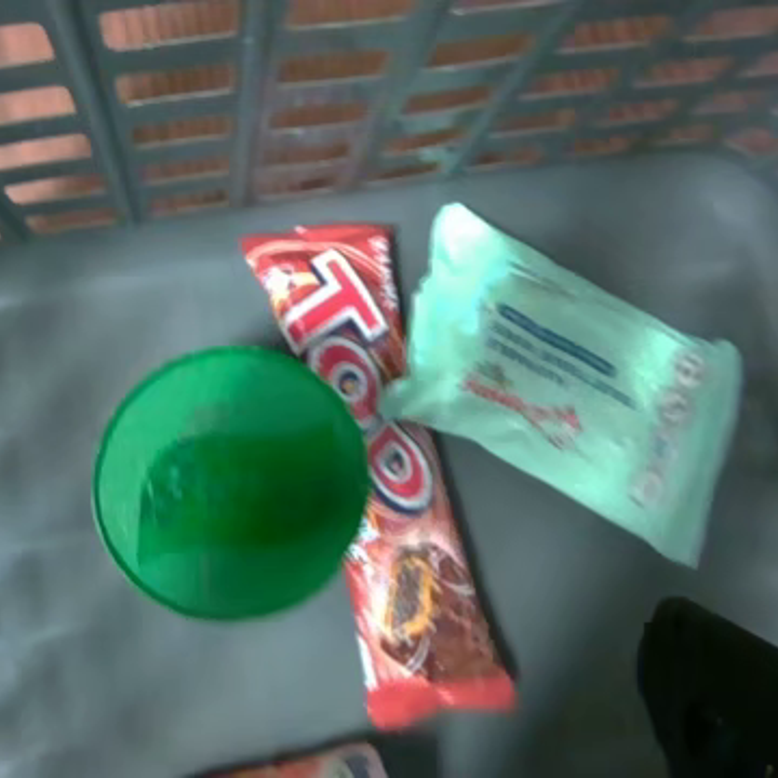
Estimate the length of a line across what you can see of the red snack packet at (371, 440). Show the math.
Physical size ≈ 17.2 cm
Edge pixels: (313, 227), (443, 705)
Size in pixels = √((443 − 313)² + (705 − 227)²) = 495 px
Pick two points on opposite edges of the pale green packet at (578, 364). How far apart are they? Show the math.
Physical size ≈ 7.0 cm
Edge pixels: (525, 471), (613, 297)
Size in pixels = √((613 − 525)² + (471 − 297)²) = 195 px
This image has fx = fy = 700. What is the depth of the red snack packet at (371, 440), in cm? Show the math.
Distance from the camera = focal length × physical size ÷ size in pixels = 700 × 17.2 ÷ 495 = 24.3 cm
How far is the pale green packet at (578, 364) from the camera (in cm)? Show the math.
Distance from the camera = focal length × physical size ÷ size in pixels = 700 × 7.0 ÷ 195 = 25.1 cm
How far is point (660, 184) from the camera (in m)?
0.272
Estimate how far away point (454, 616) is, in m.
0.243
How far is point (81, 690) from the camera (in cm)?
23.9
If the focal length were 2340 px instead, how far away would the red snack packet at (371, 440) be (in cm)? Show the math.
Distance from the camera = focal length × physical size ÷ size in pixels = 2340 × 17.2 ÷ 495 = 81.3 cm
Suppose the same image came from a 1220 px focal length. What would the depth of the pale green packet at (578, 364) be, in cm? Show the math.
Distance from the camera = focal length × physical size ÷ size in pixels = 1220 × 7.0 ÷ 195 = 43.8 cm
